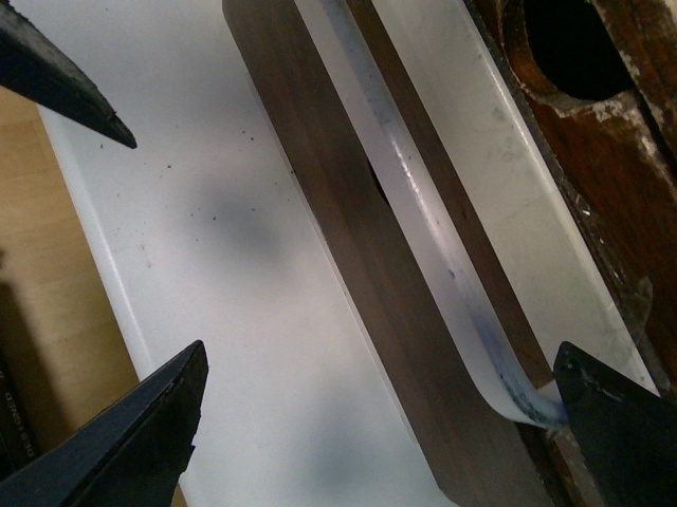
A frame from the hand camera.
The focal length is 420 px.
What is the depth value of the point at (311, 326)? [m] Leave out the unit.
0.259
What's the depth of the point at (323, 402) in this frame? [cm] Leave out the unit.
25.1
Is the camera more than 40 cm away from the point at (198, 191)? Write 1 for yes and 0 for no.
0
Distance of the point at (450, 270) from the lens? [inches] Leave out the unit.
4.0
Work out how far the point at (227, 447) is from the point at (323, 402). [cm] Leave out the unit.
5.8
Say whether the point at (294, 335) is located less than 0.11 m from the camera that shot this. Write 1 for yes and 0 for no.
0
